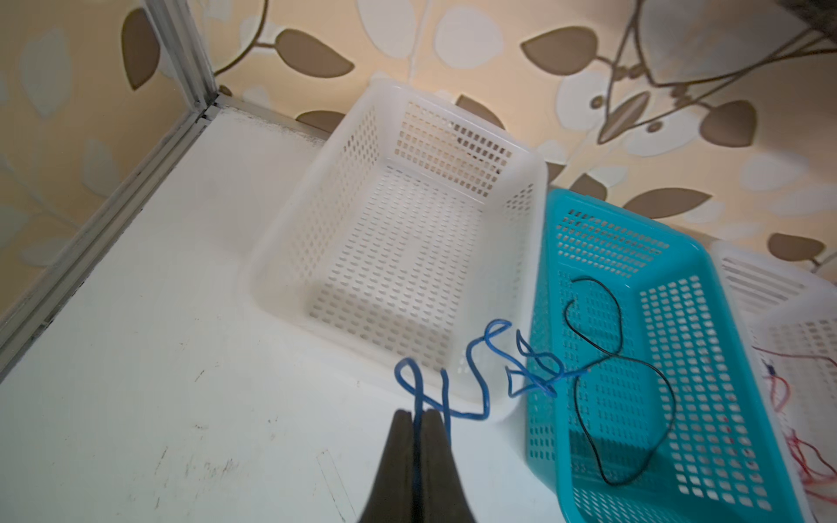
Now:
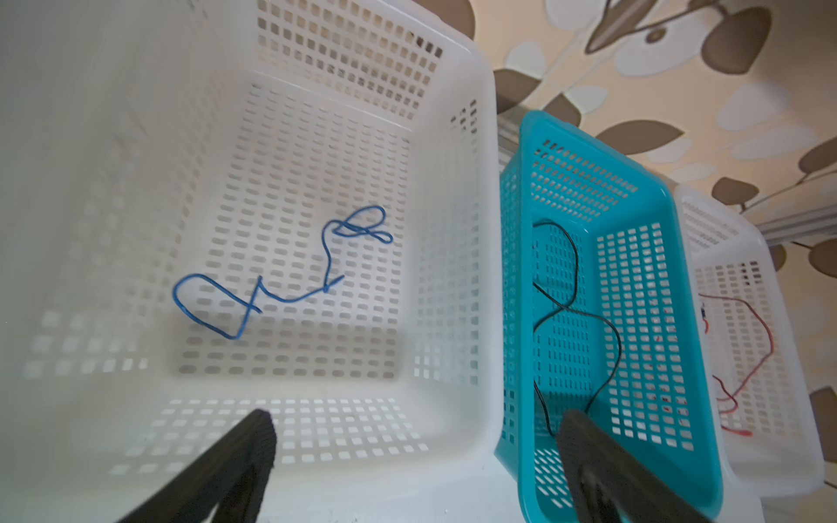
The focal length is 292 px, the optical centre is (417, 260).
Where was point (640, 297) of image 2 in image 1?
[688, 347]
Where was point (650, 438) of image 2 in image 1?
[722, 497]
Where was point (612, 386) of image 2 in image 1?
[672, 440]
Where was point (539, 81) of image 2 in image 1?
[564, 166]
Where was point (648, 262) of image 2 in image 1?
[691, 312]
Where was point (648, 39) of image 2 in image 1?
[648, 130]
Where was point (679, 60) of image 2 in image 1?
[683, 141]
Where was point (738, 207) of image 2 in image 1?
[808, 263]
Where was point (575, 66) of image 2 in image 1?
[592, 153]
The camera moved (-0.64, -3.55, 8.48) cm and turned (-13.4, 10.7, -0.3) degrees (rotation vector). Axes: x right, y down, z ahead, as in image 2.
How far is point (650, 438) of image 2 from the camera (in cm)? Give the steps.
In image 1: (722, 497)
Lens distortion: small, but non-square pixels can throw off triangulation
Depth ≈ 33.5 cm
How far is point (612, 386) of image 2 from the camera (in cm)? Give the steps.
In image 1: (672, 440)
Lens distortion: small, but non-square pixels can throw off triangulation
Depth ≈ 37.7 cm
